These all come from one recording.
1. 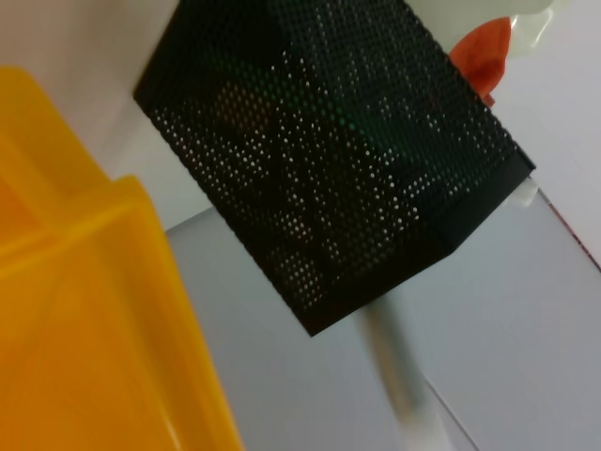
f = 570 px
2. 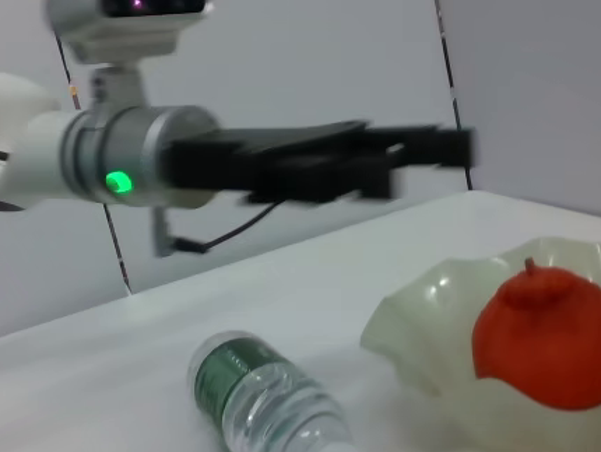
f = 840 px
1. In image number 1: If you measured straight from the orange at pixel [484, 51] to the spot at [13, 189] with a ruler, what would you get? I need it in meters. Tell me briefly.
It comes to 0.309 m.
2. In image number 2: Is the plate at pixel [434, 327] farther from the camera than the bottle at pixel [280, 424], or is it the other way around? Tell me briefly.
The plate is the more distant one.
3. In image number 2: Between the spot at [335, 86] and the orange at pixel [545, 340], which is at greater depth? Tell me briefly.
The farther one is the spot at [335, 86].
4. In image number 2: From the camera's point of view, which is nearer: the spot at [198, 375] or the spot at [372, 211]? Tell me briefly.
I'd say the spot at [198, 375].
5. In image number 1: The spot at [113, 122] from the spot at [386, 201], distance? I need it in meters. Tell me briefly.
It's about 0.114 m.
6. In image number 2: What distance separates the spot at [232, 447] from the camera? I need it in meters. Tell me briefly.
The depth is 0.457 m.
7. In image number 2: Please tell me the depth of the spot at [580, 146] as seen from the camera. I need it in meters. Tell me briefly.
The spot at [580, 146] sits about 0.784 m away.
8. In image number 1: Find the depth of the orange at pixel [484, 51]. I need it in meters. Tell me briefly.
0.339 m from the camera.
